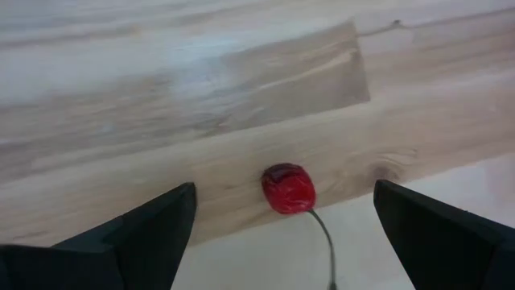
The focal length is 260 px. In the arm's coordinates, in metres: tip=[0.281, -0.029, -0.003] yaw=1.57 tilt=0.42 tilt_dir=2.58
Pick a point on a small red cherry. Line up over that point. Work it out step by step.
Small red cherry: pixel (287, 189)
Where the gripper would land: (284, 193)
Offset right in the picture: about 0.000 m
Offset up in the picture: about 0.002 m
Picture right, in the arm's axes = (cos(yaw), sin(yaw)) = (cos(1.57), sin(1.57)) = (0.001, 1.000)
Picture up, in the arm's axes = (-sin(yaw), cos(yaw)) = (-1.000, 0.001)
Move = offset right * picture right + offset up * picture up = 0.000 * (0.001, 1.000) + 0.002 * (-1.000, 0.001) = (-0.002, 0.000) m
New position = tip + move = (0.281, -0.029) + (-0.002, 0.000) = (0.279, -0.029) m
Length of the move = sqrt((-0.002)^2 + 0.000^2) = 0.002 m
Lined up before the move (within 0.02 m)? 0.002 < 0.02, so yes
